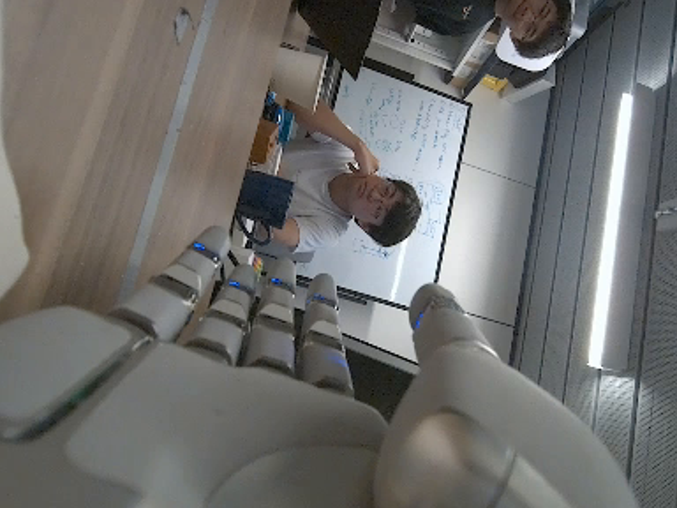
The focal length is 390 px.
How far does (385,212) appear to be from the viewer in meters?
1.283

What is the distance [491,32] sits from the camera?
2.140m

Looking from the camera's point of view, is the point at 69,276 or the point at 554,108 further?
the point at 554,108

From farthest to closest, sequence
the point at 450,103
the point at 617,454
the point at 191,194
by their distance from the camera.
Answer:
the point at 450,103 → the point at 617,454 → the point at 191,194

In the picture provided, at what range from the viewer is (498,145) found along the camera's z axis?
2.563 metres

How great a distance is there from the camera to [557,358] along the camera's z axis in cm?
196.3

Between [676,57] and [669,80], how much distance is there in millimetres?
93

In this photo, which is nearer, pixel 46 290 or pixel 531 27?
pixel 46 290

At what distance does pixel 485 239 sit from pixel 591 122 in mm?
815

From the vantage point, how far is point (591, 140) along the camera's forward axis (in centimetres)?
218.9

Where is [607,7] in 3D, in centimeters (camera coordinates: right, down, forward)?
(157.3, -132.2, 233.5)

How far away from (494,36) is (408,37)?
47.0cm

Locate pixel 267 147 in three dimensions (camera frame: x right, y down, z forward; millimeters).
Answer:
(-134, -185, 754)

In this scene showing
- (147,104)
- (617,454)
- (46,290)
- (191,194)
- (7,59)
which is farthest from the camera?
(617,454)

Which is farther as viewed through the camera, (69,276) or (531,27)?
(531,27)

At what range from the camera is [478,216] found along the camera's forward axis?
2.454 m

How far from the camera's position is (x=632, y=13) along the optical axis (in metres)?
2.163

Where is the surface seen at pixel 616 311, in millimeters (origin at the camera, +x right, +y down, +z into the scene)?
(1184, 228, 1633)

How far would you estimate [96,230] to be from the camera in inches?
7.15

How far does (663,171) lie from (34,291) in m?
2.199

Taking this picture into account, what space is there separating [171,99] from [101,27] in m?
0.079

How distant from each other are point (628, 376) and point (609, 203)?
2.337 ft

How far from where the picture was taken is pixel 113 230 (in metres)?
0.197
